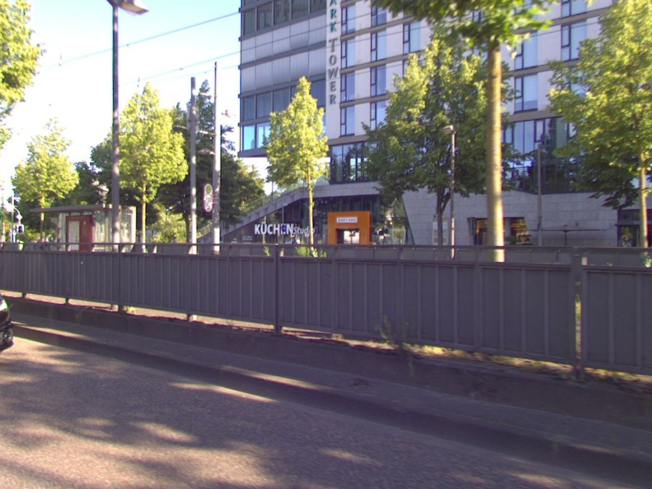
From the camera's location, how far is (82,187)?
45765 mm

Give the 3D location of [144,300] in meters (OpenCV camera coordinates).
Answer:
(-2.42, 0.73, 7.15)

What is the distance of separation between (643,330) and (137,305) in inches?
222

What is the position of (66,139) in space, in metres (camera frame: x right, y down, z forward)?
(-15.97, -6.30, 32.21)

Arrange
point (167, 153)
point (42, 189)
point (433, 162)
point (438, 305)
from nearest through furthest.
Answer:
1. point (438, 305)
2. point (167, 153)
3. point (433, 162)
4. point (42, 189)

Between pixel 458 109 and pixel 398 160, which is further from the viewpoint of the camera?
pixel 458 109

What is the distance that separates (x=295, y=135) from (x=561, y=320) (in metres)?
15.6

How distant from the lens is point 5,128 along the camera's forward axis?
10929 millimetres

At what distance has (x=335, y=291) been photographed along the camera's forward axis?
18.2 feet

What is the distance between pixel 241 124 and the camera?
5580 centimetres

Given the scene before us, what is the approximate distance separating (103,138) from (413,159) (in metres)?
31.1

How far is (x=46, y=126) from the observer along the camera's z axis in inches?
1257

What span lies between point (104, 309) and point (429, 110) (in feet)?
89.5

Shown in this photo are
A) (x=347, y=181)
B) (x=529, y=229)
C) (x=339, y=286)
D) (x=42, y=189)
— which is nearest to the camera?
(x=339, y=286)

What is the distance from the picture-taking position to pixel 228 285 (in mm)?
6323

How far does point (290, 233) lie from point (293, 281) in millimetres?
46116

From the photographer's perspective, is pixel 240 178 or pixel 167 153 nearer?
pixel 167 153

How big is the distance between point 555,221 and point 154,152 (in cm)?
2704

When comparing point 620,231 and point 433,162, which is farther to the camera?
point 620,231

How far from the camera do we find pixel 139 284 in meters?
7.21

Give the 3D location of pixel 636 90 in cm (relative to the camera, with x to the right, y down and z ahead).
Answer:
(766, -375, 1481)

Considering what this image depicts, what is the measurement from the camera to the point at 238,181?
141ft

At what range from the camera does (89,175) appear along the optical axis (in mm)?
44942
